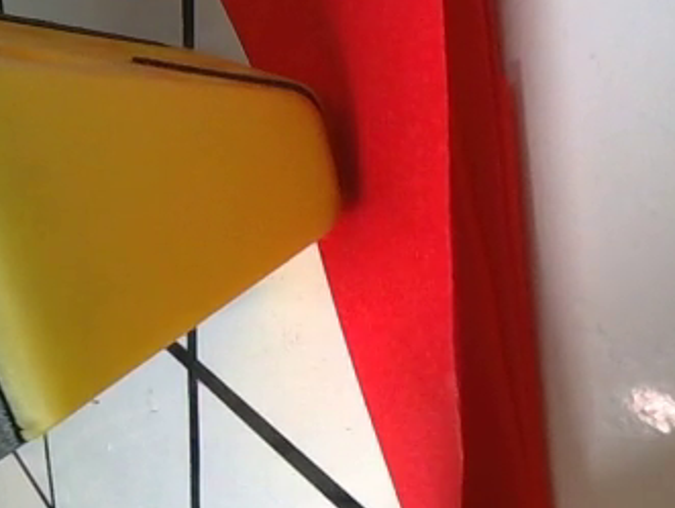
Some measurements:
<question>Would the surface at (317, 284) be farther from the viewpoint than the surface at (49, 272)?
A. No B. Yes</question>
<answer>B</answer>
<question>Would the surface at (618, 133) be farther from the viewpoint than the surface at (364, 141)?
A. Yes B. No</question>
<answer>B</answer>
<question>From the camera, how far is the surface at (364, 307)?
A. 97 millimeters B. 184 millimeters C. 661 millimeters D. 348 millimeters</question>
<answer>A</answer>
<question>how far is it the surface at (618, 133) to the surface at (317, 284)
A. 12 millimeters B. 53 millimeters C. 25 millimeters</question>
<answer>B</answer>
<question>Please report the distance between the lens and the surface at (341, 211).
A. 24 millimeters B. 48 millimeters C. 96 millimeters D. 194 millimeters</question>
<answer>C</answer>
<question>Please tell me the depth of the surface at (345, 345) as seen from the camera.
A. 107 millimeters B. 69 millimeters</question>
<answer>A</answer>
<question>Please give distance of the surface at (364, 141) from the surface at (341, 211). Give it in mm.</question>
<answer>10 millimeters</answer>
